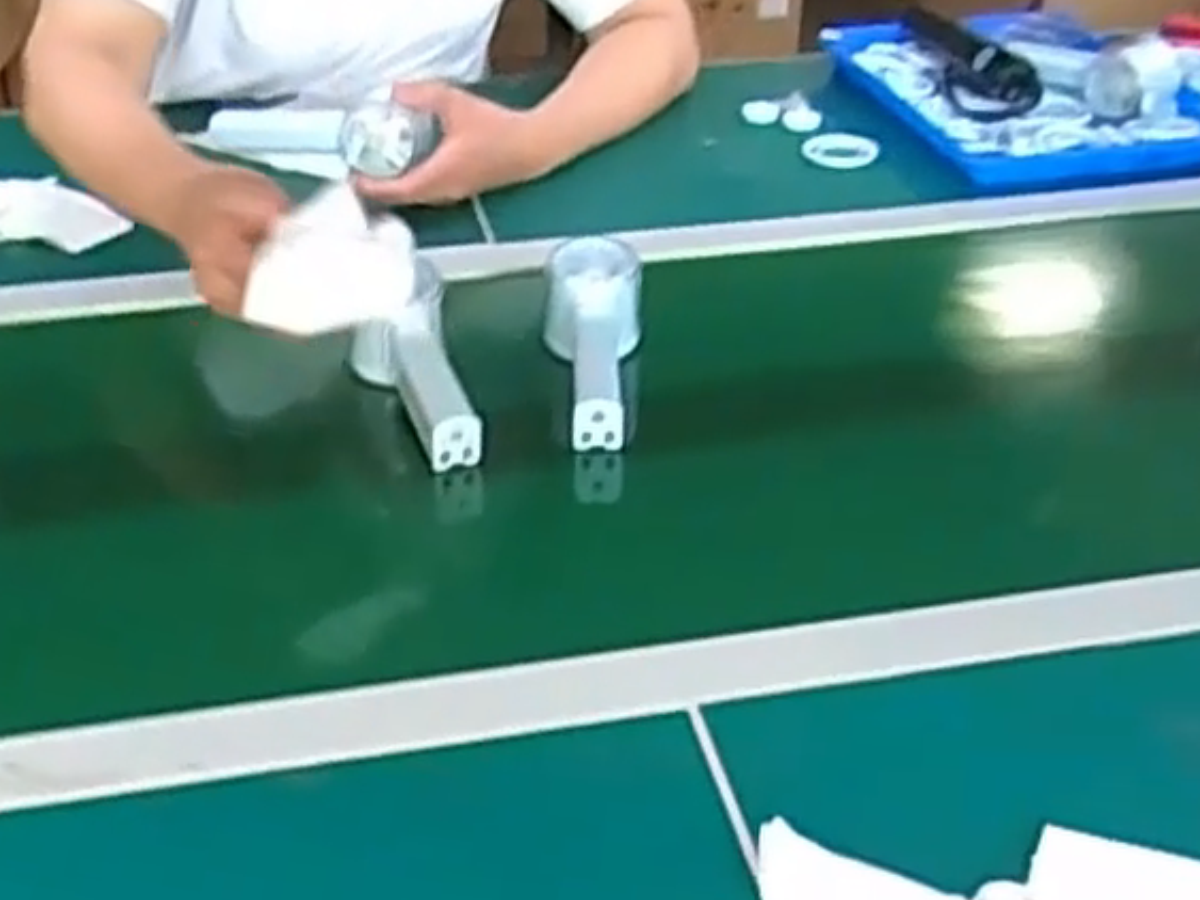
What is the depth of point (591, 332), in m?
0.815
